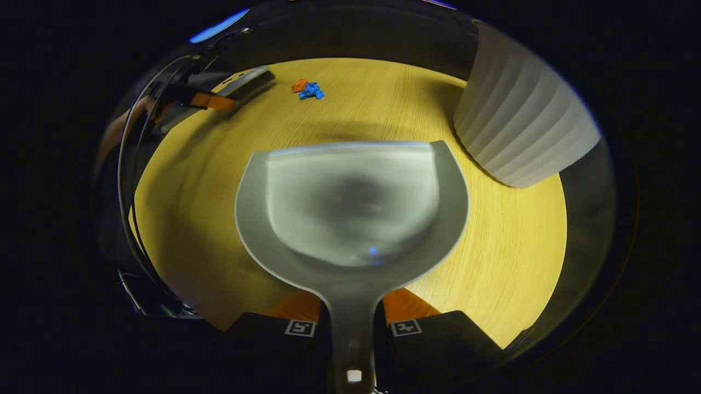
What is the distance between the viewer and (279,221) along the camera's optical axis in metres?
0.151

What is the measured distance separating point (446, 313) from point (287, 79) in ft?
1.618

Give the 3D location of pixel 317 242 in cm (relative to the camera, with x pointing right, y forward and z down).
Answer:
(-2.9, 14.3, 3.9)

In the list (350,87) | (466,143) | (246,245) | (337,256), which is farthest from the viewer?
(350,87)

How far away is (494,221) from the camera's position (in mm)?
157

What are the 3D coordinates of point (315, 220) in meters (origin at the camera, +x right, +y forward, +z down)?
(-0.031, 0.150, 0.019)

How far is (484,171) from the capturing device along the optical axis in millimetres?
181

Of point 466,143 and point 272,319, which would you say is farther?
point 466,143

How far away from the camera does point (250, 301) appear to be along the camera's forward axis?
0.145 metres

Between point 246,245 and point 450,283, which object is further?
point 450,283

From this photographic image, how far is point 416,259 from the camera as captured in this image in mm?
116

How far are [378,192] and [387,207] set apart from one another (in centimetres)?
1.7

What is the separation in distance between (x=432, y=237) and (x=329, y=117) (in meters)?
0.222

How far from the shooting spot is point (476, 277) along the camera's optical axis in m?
0.138

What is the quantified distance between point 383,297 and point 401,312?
0.060 feet

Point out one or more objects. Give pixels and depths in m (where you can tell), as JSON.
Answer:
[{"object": "white ribbed bin", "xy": [520, 131]}, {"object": "grey plastic dustpan", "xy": [353, 205], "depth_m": 0.151}]

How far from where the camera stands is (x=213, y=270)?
6.24 inches

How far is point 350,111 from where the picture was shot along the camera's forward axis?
0.230 m
